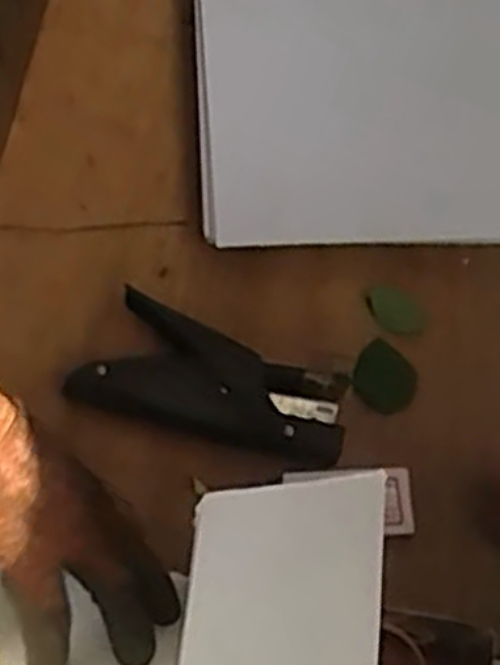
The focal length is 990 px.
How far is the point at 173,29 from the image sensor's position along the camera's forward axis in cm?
70.4

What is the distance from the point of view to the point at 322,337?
0.60 m

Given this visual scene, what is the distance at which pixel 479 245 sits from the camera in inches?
24.71

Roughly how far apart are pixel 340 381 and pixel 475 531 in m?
0.11

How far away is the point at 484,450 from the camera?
1.818ft

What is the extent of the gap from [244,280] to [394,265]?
3.69 inches

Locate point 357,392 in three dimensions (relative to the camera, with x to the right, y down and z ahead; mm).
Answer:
(63, 36, 580)

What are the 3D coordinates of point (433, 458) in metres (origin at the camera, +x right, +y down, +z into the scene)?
(0.104, 0.071, 0.557)

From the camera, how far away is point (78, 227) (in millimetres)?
615

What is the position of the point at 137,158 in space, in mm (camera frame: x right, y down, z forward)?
(-74, -114, 649)

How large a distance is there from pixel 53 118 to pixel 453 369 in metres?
0.31

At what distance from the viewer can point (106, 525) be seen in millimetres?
465

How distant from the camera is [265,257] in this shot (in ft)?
2.03

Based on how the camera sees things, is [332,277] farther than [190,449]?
Yes

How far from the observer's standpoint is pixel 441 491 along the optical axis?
1.814ft

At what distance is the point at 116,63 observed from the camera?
0.69 m

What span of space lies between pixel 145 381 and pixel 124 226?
0.369 ft

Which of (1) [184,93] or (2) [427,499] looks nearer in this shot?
(2) [427,499]

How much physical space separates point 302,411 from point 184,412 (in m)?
0.07

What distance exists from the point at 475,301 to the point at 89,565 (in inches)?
11.74
